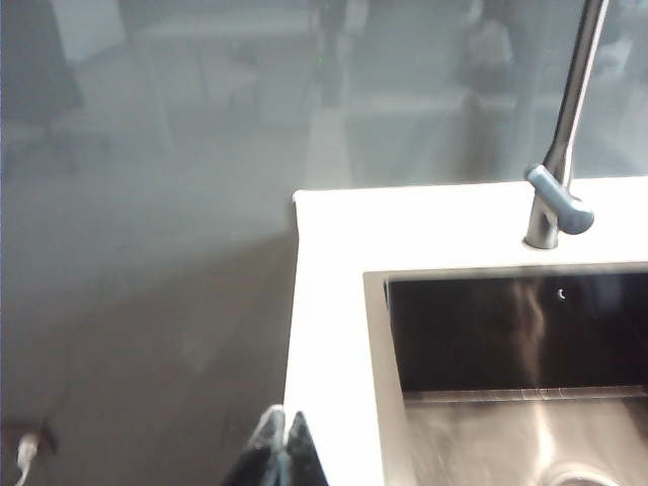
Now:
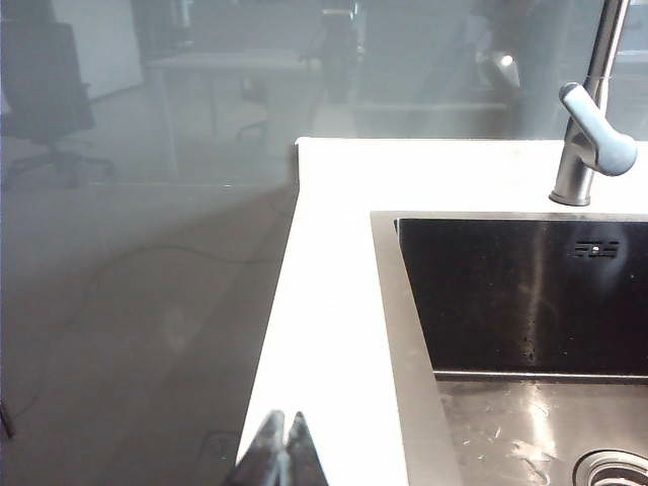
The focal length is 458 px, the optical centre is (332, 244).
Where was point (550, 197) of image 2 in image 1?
[523, 241]
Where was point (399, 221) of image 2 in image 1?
[388, 280]
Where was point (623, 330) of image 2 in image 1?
[588, 355]
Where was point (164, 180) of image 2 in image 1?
[177, 234]
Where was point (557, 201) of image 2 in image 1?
[529, 244]
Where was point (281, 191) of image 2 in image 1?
[283, 237]
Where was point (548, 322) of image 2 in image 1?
[522, 352]
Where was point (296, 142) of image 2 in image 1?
[293, 198]
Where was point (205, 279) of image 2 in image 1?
[220, 312]
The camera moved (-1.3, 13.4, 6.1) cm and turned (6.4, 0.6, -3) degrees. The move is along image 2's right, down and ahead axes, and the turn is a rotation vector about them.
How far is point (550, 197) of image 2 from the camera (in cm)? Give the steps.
Same point in image 1: (523, 241)
Lens distortion: small
Without the rotation = (523, 241) rotated by (-6.4, -0.6, 3) degrees = (517, 302)
Parallax in y = 302 - 197 = 105 px
Pixels from centre = 302 - 244 = 58 px
Depth = (focal length × move down - pixels from centre × move ahead) / parallax = (458 × 13.4 - 58 × 6.1) / 105 = (6137.2 - 353.8) / 105 = 5783.4 / 105 = 55.1 cm
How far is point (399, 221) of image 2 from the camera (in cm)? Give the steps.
Same point in image 1: (388, 280)
Lens distortion: small
Without the rotation = (388, 280) rotated by (-6.4, -0.6, 3) degrees = (381, 335)
Parallax in y = 335 - 221 = 114 px
Pixels from centre = 335 - 244 = 91 px
Depth = (focal length × move down - pixels from centre × move ahead) / parallax = (458 × 13.4 - 91 × 6.1) / 114 = (6137.2 - 555.1) / 114 = 5582.1 / 114 = 49.0 cm
